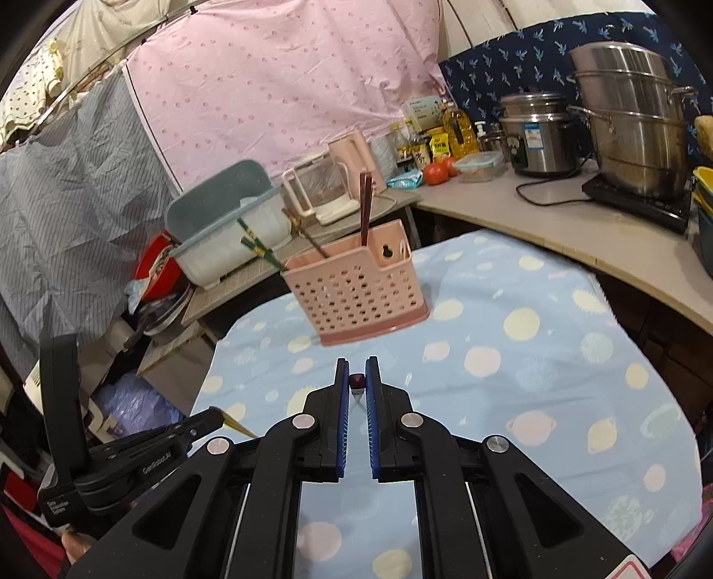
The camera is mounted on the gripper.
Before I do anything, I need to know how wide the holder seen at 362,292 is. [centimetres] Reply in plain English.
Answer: The estimated width of the holder seen at 362,292 is 18.0 centimeters.
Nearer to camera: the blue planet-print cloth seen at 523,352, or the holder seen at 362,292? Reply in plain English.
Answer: Between the blue planet-print cloth seen at 523,352 and the holder seen at 362,292, the one more in the foreground is the blue planet-print cloth.
